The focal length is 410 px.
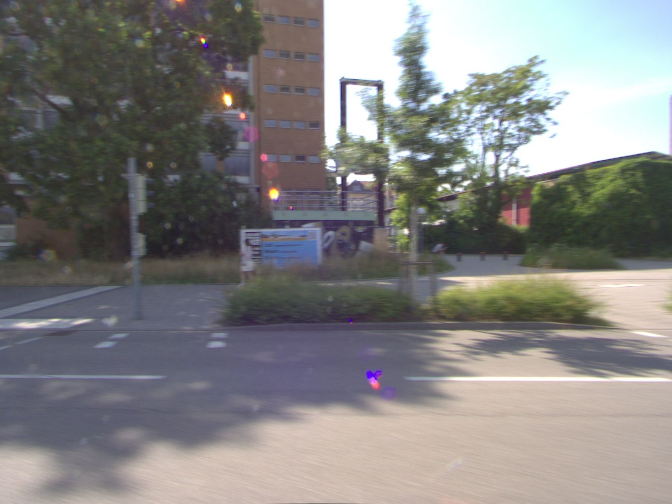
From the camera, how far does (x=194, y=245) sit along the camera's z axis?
2397cm

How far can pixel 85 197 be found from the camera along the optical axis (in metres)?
15.8

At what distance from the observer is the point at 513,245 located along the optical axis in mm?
41208

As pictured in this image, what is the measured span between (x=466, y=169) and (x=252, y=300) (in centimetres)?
516

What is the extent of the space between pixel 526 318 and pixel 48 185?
55.9 feet

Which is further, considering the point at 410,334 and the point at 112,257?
the point at 112,257

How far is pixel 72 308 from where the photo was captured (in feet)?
33.9

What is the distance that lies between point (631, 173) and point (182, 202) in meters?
26.6

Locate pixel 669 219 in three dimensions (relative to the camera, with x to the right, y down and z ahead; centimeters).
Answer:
(2022, -188, 2609)

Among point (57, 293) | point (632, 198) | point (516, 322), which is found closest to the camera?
point (516, 322)

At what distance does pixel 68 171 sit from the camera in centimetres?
1548

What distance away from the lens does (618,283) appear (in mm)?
14333

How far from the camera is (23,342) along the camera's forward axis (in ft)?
22.7

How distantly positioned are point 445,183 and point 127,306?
8488 millimetres

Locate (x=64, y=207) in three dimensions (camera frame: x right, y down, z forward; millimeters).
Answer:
(-10739, -1711, 15869)

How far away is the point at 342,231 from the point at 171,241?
12618mm

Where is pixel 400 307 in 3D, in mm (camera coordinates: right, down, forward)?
(1263, 1068, 8253)

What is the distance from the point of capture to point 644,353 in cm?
624

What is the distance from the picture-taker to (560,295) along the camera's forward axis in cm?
875

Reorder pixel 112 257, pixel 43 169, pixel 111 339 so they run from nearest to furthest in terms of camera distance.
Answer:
pixel 111 339
pixel 43 169
pixel 112 257

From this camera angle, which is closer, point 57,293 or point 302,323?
point 302,323

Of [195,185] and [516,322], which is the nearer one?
[516,322]

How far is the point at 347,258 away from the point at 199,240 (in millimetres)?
11116
